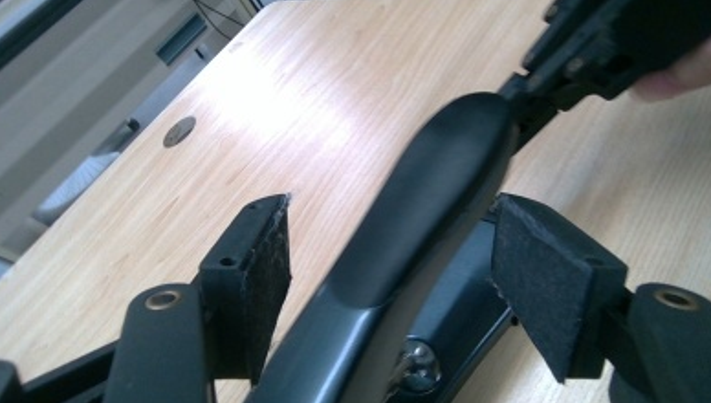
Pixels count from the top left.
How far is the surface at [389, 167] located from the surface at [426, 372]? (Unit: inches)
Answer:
5.9
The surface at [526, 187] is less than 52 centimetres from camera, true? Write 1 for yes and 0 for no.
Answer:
1
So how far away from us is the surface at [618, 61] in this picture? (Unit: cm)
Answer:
15.2
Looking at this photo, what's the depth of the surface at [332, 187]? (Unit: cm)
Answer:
30.6
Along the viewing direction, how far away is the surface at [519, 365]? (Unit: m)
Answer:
0.185
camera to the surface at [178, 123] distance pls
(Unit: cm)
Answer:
48.8
